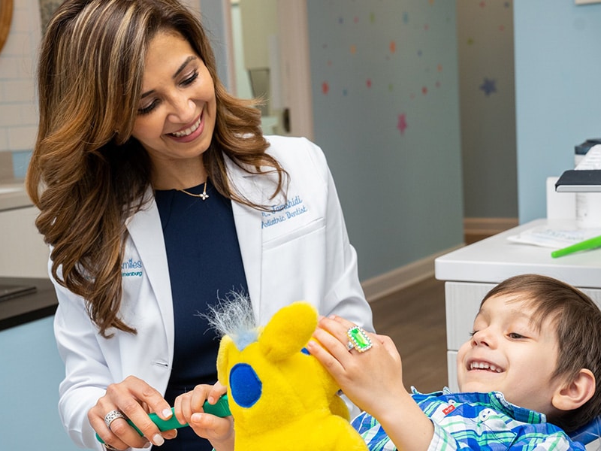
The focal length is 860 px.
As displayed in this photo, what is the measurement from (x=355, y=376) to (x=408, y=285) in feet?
14.6

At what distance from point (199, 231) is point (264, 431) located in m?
0.60

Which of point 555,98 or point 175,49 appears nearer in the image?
point 175,49

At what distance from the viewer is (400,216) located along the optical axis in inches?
205

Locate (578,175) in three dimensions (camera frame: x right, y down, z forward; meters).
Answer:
(0.49, -0.09, 1.50)

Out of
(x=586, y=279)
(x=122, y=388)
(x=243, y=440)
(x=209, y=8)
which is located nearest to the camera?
(x=243, y=440)

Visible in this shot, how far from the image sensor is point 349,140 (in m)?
4.77

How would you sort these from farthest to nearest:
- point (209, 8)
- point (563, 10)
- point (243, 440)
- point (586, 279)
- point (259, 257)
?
1. point (209, 8)
2. point (563, 10)
3. point (586, 279)
4. point (259, 257)
5. point (243, 440)

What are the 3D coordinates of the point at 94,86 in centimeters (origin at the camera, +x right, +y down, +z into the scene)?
(-29, -19, 121)

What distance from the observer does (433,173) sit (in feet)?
18.2

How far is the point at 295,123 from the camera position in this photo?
4499 millimetres

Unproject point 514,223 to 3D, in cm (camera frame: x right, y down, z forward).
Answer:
(161, -1, 640)

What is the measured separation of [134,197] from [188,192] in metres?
0.09

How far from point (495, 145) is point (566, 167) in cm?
419

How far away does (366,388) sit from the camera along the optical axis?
0.85 m

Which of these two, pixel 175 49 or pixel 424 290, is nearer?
pixel 175 49

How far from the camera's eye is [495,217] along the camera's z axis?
257 inches

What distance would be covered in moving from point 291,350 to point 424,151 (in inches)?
187

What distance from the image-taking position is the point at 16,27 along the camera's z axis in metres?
3.53

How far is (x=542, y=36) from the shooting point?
225 cm

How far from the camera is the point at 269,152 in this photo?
4.77 ft

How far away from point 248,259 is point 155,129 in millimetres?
264
